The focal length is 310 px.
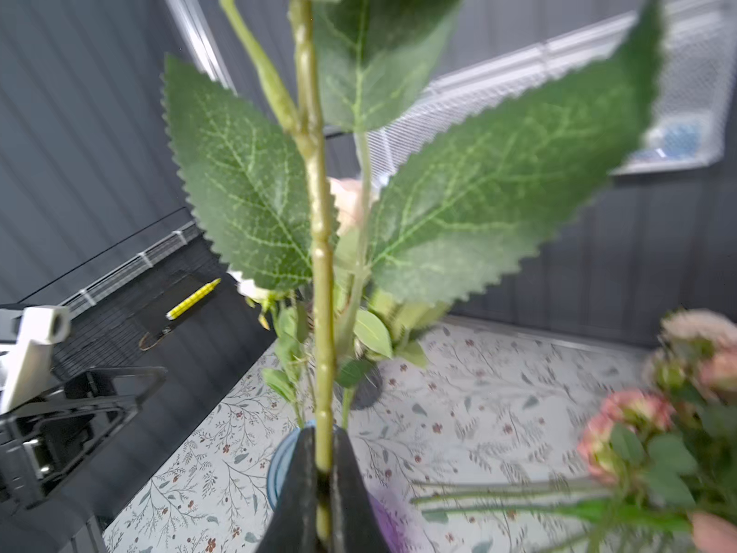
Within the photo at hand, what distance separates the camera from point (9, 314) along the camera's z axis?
22.6cm

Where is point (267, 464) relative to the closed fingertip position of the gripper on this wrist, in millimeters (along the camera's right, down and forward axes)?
(-184, 295, 494)

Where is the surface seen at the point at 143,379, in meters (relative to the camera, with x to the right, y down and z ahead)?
(-0.251, 0.108, 0.315)

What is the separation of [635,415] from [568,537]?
16.7 centimetres

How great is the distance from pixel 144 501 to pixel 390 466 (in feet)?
1.689

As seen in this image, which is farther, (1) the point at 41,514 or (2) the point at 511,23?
(1) the point at 41,514

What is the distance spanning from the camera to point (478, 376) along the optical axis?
24.66 inches

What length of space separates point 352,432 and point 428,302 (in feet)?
1.932

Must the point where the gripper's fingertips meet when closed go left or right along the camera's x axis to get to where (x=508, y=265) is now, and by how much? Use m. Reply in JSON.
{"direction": "right", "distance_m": 0.045}

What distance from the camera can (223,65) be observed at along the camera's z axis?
27.67 inches

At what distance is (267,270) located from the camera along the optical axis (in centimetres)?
8.3

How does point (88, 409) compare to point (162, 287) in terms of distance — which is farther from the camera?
point (162, 287)

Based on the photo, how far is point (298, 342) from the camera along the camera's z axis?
0.336m

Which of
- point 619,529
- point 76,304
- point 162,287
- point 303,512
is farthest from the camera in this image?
point 162,287

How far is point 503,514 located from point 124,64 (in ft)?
3.247

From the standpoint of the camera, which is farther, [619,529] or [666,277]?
[666,277]

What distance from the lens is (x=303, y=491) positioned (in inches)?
2.65

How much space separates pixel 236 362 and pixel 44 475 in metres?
0.669

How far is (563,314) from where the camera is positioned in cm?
65.3

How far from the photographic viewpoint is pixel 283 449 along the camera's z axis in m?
0.357

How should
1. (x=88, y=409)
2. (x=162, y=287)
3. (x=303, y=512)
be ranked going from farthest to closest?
(x=162, y=287) → (x=88, y=409) → (x=303, y=512)

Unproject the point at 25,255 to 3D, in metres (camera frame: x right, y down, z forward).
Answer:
(-0.610, -0.033, 0.467)

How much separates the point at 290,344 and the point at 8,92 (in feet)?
2.094

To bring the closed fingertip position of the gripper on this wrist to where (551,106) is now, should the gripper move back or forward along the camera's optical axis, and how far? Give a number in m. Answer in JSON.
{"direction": "back", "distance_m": 0.031}

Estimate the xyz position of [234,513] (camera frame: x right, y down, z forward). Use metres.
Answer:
(-0.241, 0.394, 0.530)

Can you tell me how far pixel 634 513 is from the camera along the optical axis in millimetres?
402

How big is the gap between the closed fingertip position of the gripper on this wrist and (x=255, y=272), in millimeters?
53
